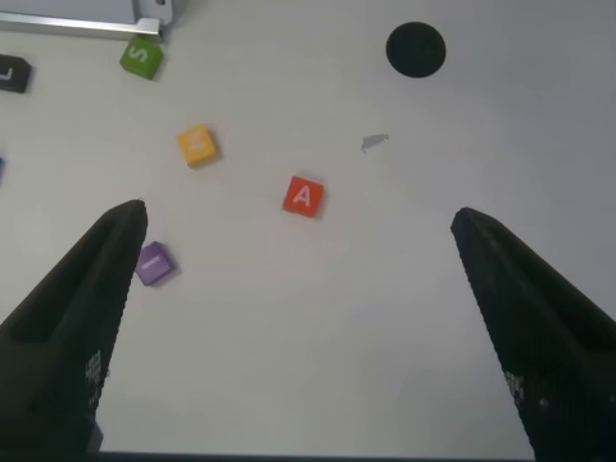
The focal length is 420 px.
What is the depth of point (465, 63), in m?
0.41
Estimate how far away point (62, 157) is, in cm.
39.4
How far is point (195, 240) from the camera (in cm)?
38.4
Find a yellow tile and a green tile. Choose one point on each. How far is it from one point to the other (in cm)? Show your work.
Yellow tile: pixel (196, 145), depth ~ 37.9 cm
Green tile: pixel (143, 57), depth ~ 38.8 cm
Difference across the image ~ 10.0 cm
Depth difference = 38.8 - 37.9 = 0.9 cm
Total distance = sqrt(difference across the image**2 + depth difference**2) = sqrt(10.0**2 + 0.9**2) = 10.0 cm
